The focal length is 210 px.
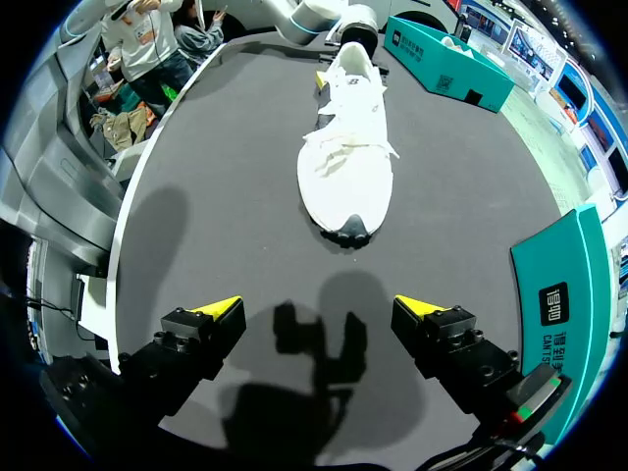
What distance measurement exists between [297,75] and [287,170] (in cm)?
29.7

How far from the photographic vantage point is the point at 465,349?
0.161 feet

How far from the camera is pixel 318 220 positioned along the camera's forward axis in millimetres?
209

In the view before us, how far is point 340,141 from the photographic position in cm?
20.7

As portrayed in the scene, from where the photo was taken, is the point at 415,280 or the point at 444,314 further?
the point at 415,280

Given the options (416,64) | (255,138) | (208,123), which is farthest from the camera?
(416,64)

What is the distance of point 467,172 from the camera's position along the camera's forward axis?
0.277m

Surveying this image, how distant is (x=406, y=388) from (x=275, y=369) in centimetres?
14.3

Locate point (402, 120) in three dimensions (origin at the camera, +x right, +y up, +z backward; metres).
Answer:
(0.152, 0.191, -0.320)

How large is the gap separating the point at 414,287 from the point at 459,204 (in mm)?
147

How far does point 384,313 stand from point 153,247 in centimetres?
30.4

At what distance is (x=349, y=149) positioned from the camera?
8.21 inches

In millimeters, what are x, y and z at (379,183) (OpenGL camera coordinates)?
(62, 44, -203)

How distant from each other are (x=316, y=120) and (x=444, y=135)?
240mm

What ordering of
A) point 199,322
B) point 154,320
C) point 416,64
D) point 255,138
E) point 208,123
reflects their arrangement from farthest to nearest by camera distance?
point 416,64 → point 208,123 → point 255,138 → point 154,320 → point 199,322

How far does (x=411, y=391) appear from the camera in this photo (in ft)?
0.515

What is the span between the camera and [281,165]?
0.270 metres

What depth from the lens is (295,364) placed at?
17.4 cm

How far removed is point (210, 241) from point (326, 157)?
0.543 ft

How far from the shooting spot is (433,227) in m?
0.236

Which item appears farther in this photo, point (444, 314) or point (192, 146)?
point (192, 146)

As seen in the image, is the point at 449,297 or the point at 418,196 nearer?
the point at 449,297

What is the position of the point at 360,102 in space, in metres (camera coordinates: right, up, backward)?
(0.052, 0.153, -0.223)
